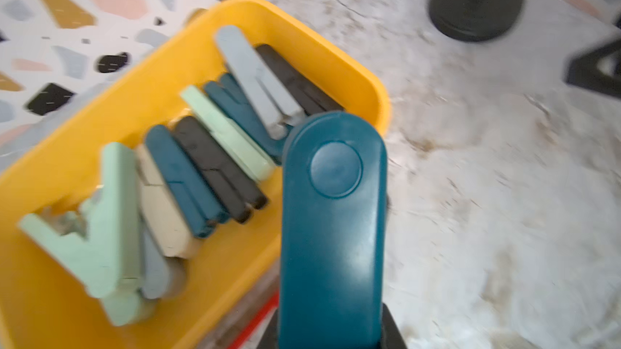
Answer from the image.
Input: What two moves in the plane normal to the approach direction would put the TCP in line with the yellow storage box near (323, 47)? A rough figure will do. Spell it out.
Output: Right: zero inches; up: three inches
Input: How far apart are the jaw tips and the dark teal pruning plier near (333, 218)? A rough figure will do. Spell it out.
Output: Two inches
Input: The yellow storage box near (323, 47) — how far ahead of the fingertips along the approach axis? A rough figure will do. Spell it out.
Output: Eight inches
